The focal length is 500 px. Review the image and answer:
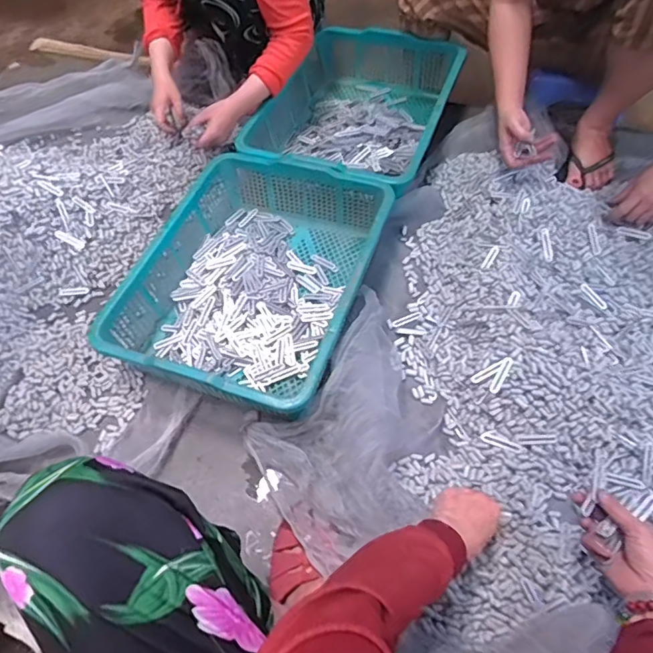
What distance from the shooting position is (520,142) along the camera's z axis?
3.169 feet

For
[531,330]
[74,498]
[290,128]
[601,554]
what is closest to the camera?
[74,498]

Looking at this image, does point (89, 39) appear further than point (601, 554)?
Yes

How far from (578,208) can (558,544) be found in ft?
2.12

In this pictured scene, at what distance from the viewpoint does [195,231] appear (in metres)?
1.01

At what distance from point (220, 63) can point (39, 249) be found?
25.77 inches

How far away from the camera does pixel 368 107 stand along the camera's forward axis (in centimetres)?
121.5

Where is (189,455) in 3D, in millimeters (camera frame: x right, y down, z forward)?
(-221, 208, 810)

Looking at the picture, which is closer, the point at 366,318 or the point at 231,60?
the point at 366,318

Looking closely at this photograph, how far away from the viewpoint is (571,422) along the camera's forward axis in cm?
76.8

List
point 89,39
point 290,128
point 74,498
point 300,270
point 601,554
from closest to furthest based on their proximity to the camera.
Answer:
1. point 74,498
2. point 601,554
3. point 300,270
4. point 290,128
5. point 89,39

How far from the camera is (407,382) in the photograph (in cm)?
86.0

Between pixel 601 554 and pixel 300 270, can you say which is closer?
pixel 601 554

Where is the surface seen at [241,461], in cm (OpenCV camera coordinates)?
(-13.3, 21.2, 79.5)

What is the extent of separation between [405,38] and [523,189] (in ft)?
1.63

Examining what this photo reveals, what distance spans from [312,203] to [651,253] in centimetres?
68.0

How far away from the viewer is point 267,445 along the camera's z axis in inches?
29.99

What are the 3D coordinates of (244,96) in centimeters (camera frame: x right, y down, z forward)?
(-17.3, -48.5, 106.7)

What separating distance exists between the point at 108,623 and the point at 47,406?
2.014ft

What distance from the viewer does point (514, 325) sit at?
819mm

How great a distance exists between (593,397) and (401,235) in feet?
1.56

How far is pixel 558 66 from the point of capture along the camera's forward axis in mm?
1111

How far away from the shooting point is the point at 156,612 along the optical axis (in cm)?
36.8
